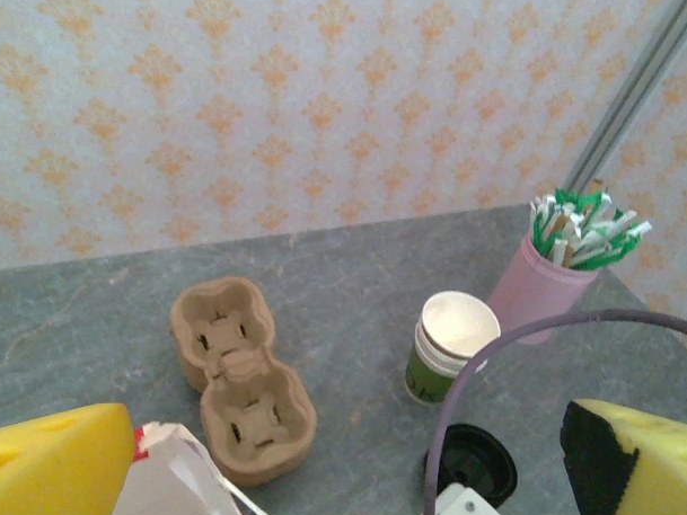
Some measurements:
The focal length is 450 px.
**Question:** Work out how far the surface at column 323, row 438 is from the camera's viewpoint. Roughly is fine.
**Answer:** Roughly 52 centimeters

**Question:** Which is nearest the camera out of the surface at column 578, row 161 and the lid at column 470, row 462?
**Answer:** The lid at column 470, row 462

**Question:** Tell me the distance between the camera and the surface at column 131, row 372. Roughly is fine.
**Answer:** Roughly 55 centimeters

**Question:** What's the distance from my viewpoint to the surface at column 537, row 194? Roughly is fine.
**Answer:** Roughly 93 centimeters

